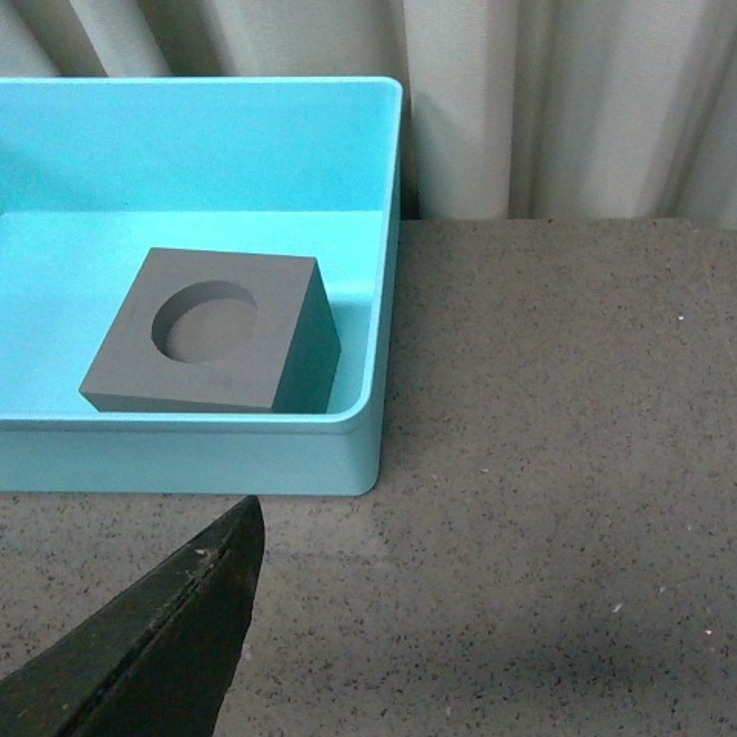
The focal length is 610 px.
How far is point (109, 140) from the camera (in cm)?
40.1
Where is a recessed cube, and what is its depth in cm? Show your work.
Location: (215, 330)
Edge pixels: (109, 329), (334, 332)
Size in the image = sqrt((334 - 109)^2 + (332 - 329)^2) = 225 px
Actual size: about 11.2 cm
Distance from the camera = focal length * actual size / size in the image = 610 * 11.2 / 225 = 30.4 cm
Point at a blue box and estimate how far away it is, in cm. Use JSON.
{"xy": [86, 172], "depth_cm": 42.2}
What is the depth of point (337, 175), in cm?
42.4
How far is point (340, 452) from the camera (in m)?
0.268
